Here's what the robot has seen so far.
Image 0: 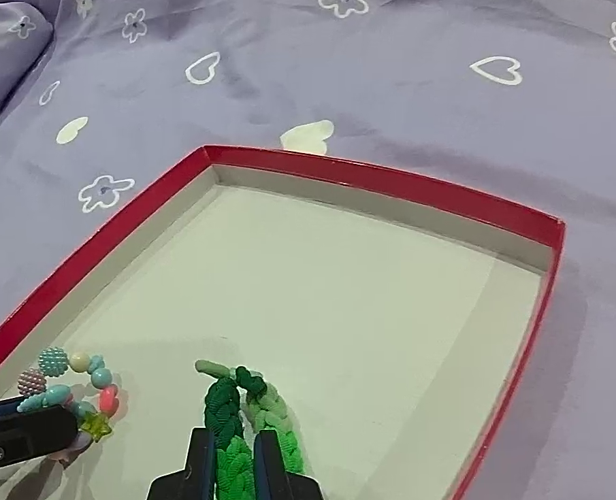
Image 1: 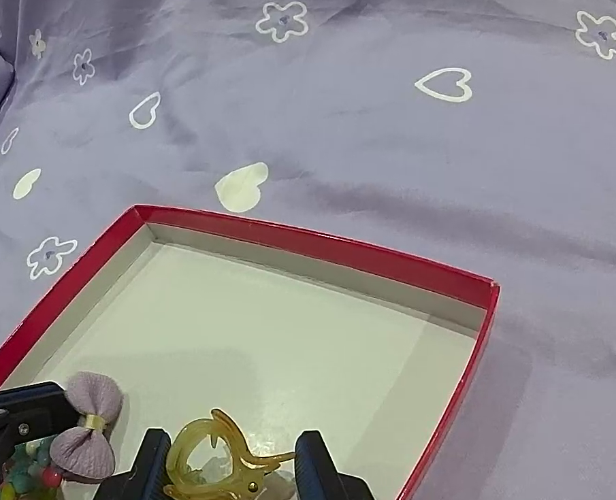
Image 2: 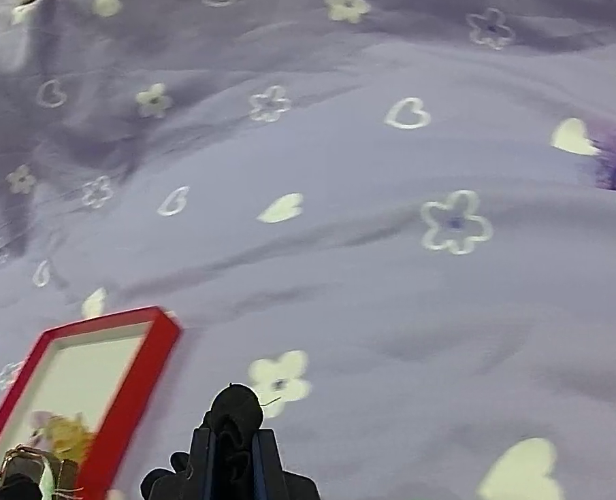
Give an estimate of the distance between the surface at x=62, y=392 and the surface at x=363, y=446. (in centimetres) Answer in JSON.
{"estimate_cm": 30.2}
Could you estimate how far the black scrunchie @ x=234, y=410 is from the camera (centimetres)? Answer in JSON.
{"estimate_cm": 11.9}
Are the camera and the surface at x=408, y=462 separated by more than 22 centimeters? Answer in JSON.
{"estimate": false}
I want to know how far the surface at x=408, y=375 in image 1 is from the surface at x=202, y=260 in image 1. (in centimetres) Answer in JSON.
{"estimate_cm": 12.9}
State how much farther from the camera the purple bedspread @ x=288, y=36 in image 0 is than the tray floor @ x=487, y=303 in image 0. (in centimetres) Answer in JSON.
{"estimate_cm": 15.9}
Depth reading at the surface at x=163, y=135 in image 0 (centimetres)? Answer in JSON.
{"estimate_cm": 30.4}
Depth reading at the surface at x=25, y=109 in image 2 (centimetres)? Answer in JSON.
{"estimate_cm": 44.9}
